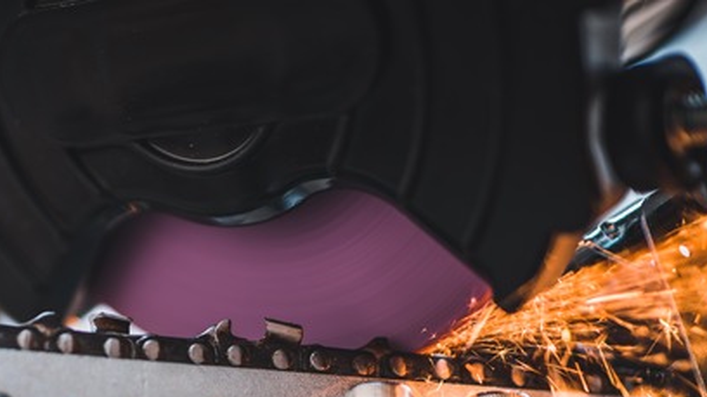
(1) depth from camera for the purple grinding wheel @ <291, 276>
In m, please. No need to be exact.
Solution: 0.51 metres
(2) depth from camera for the spot at pixel <101, 221>
In m, please. No need to be exact.
Solution: 0.50 metres
(3) depth from camera for the spot at pixel <233, 153>
In m, please. No need to be exact.
Solution: 0.48 metres
(4) depth from camera for the spot at pixel <546, 181>
In m, please. No need to be exact.
Solution: 0.45 metres
(5) depth from camera for the spot at pixel <172, 383>
In m, please. No need to be exact.
Solution: 0.47 metres
(6) If I drew a straight line from the spot at pixel <546, 181> to the purple grinding wheel @ <291, 276>, how long would it be (m)? No need to be exact.
Solution: 0.08 metres
